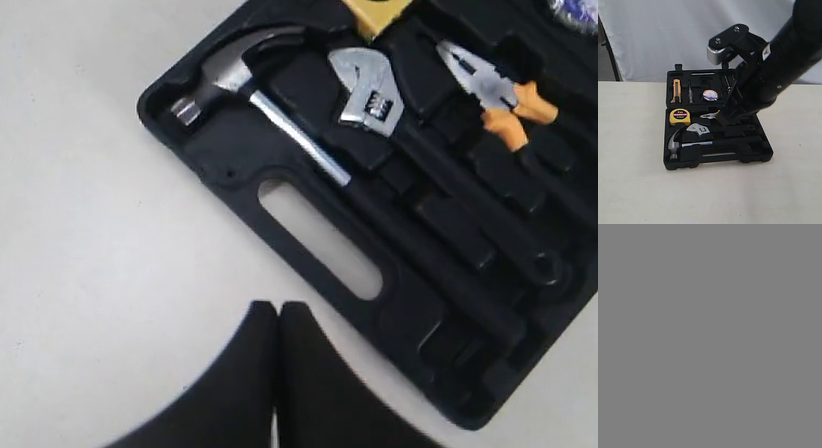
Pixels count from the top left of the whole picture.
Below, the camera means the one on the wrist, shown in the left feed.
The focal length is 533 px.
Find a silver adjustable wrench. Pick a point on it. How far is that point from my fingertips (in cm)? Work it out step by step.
Where the fingertips would meet: pixel (271, 356), depth ~ 12.0 cm
Silver adjustable wrench: pixel (369, 88), depth ~ 33.5 cm
Forward = object depth - fingertip depth = 33.5 - 12.0 = 21.5 cm
Right of the fingertips ~ 6.4 cm
Down from the fingertips ~ -10.8 cm
Total distance = sqrt(forward**2 + right**2 + down**2) = sqrt(21.5**2 + 6.4**2 + (-10.8)**2) = 24.9 cm
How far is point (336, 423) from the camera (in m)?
0.069
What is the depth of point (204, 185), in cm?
33.6
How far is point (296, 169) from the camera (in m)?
0.325
